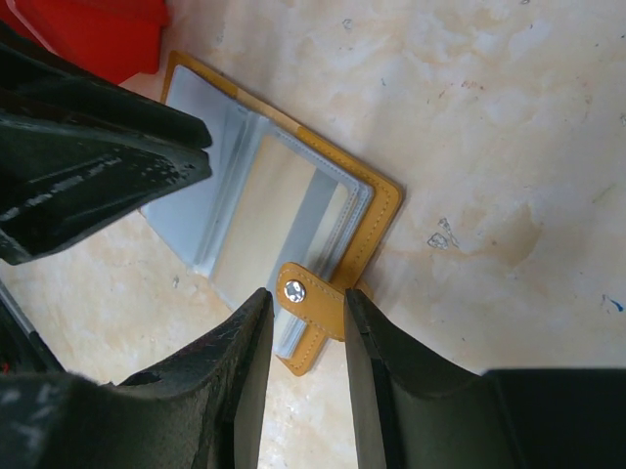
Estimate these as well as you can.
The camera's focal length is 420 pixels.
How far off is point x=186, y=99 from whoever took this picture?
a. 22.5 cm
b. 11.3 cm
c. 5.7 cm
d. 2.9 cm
a
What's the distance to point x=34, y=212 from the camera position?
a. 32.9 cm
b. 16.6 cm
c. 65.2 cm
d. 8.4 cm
b
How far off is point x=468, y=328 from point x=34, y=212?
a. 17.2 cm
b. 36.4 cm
a
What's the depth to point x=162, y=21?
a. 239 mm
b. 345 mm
a
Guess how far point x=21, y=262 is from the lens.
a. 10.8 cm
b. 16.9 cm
b
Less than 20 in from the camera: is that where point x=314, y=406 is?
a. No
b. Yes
b
